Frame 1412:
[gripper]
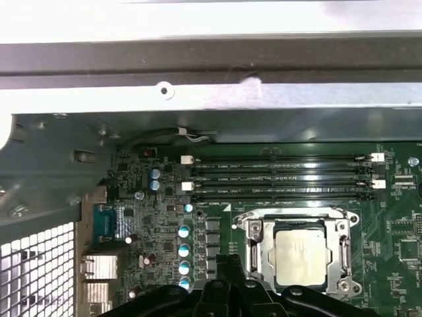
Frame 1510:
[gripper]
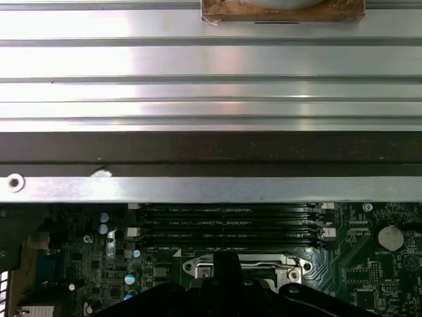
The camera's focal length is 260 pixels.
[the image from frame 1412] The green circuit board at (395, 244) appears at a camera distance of 21.2 cm.
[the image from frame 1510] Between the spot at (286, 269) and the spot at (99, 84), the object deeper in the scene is the spot at (99, 84).
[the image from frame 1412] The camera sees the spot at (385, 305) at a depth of 20.9 cm.
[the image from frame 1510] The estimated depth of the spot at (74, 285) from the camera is 19.5 cm.
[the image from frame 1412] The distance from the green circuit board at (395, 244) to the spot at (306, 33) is 21.7 cm.
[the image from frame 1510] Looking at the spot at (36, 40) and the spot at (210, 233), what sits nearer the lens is the spot at (210, 233).
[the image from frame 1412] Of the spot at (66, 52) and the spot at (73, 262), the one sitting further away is the spot at (73, 262).
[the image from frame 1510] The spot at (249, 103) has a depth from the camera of 24.8 cm.
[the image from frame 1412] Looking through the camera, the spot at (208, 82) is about 6.9 cm away.
